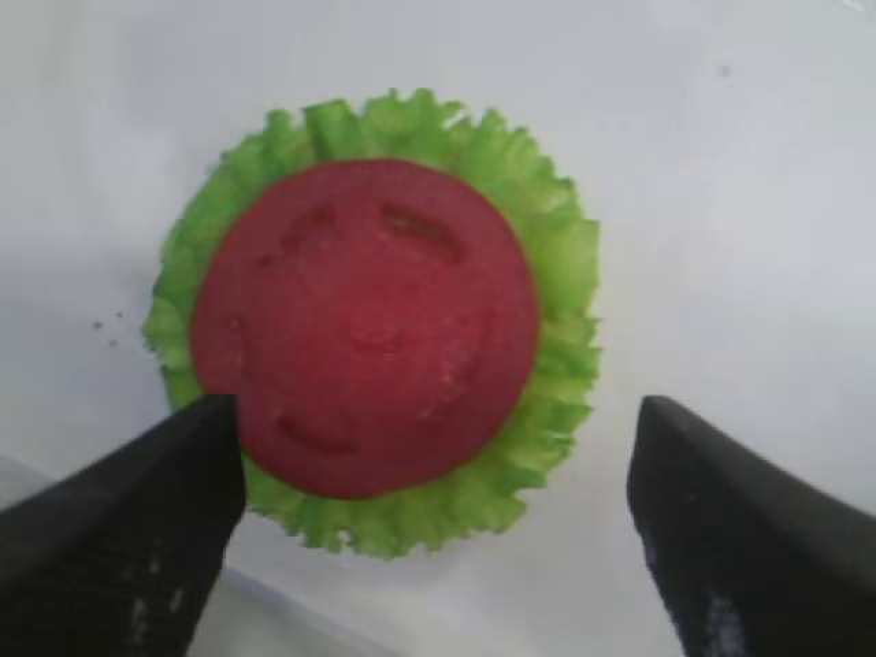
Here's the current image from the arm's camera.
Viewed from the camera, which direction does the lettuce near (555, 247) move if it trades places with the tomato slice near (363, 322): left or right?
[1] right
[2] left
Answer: [2] left
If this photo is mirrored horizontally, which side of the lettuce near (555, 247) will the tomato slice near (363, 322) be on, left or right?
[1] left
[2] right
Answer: [2] right
